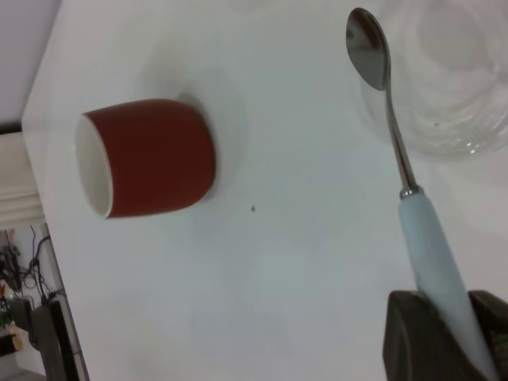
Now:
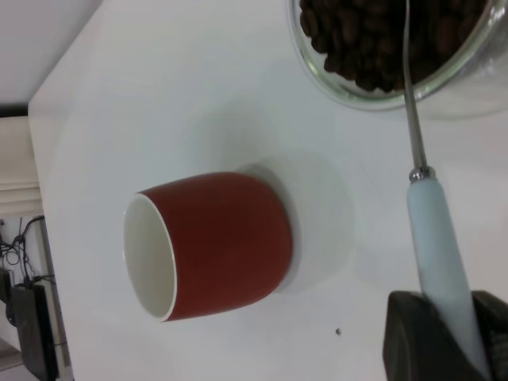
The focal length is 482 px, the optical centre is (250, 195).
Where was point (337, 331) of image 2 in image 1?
[252, 208]
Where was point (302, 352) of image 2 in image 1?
[236, 239]
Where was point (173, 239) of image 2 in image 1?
[106, 139]
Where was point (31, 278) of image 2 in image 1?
[47, 296]
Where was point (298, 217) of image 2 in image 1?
[216, 125]
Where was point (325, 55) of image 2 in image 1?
out of view
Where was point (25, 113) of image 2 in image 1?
[20, 129]
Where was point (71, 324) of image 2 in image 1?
[78, 312]
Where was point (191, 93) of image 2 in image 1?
[133, 54]
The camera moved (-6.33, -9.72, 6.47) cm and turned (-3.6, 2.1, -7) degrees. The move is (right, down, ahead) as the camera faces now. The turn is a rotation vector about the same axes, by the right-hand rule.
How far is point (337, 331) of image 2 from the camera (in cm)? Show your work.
In image 1: (252, 208)
Lens distortion: small
Without the rotation = (252, 208) rotated by (3.6, -2.1, 7) degrees = (235, 177)
Shift in y = 177 - 331 = -154 px
Pixels from centre = 177 - 195 = -18 px
Depth = (focal length × move down - pixels from centre × move ahead) / shift = (482 × (-9.72) - (-18) × 6.47) / (-154) = (-4685.04 - (-116.46)) / (-154) = -4568.58 / (-154) = 29.7 cm
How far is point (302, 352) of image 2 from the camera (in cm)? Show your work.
In image 1: (236, 239)
Lens distortion: small
Without the rotation = (236, 239) rotated by (3.6, -2.1, 7) degrees = (215, 206)
Shift in y = 206 - 352 = -146 px
Pixels from centre = 206 - 195 = 11 px
Depth = (focal length × move down - pixels from centre × move ahead) / shift = (482 × (-9.72) - 11 × 6.47) / (-146) = (-4685.04 - 71.17) / (-146) = -4756.21 / (-146) = 32.6 cm
